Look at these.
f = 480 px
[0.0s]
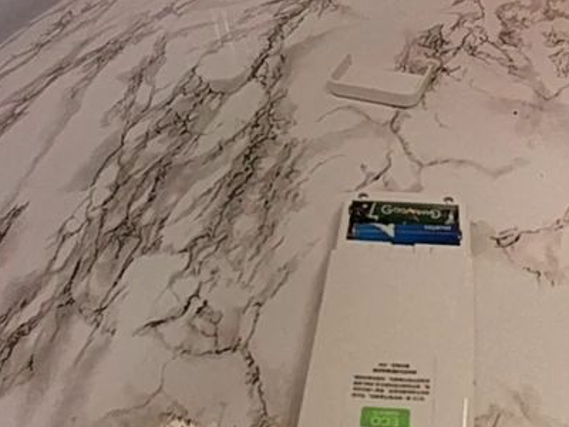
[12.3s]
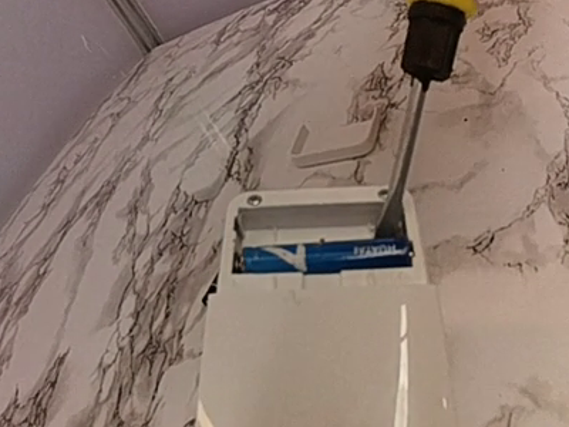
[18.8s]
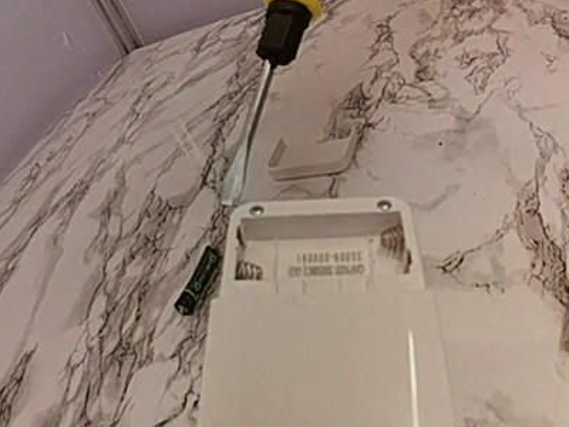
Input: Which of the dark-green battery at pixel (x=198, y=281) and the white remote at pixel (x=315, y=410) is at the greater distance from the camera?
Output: The dark-green battery
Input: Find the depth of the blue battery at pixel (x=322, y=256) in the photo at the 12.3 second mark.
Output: About 11.9 cm
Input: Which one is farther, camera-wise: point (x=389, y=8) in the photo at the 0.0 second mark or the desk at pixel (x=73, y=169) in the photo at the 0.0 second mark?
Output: Point (x=389, y=8) in the photo at the 0.0 second mark
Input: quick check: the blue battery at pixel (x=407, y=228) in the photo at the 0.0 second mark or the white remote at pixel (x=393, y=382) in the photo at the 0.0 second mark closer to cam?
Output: The white remote
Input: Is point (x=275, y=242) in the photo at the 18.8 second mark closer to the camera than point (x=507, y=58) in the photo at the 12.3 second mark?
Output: Yep
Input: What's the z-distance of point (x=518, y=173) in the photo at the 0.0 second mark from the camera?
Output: About 21.4 cm
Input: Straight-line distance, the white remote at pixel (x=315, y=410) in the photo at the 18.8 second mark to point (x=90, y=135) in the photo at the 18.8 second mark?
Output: About 52.4 cm
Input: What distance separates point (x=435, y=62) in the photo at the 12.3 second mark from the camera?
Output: About 11.1 cm
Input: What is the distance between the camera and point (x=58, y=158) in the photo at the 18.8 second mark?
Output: About 52.8 cm
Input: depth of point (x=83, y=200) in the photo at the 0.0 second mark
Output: About 25.6 cm
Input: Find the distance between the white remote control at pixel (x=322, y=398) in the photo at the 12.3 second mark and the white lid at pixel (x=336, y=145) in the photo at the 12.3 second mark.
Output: About 22.1 cm
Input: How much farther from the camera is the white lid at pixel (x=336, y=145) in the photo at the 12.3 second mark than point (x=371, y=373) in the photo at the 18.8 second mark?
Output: 20.1 cm
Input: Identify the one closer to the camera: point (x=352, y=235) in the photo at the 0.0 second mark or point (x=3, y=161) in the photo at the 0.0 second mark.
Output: Point (x=352, y=235) in the photo at the 0.0 second mark
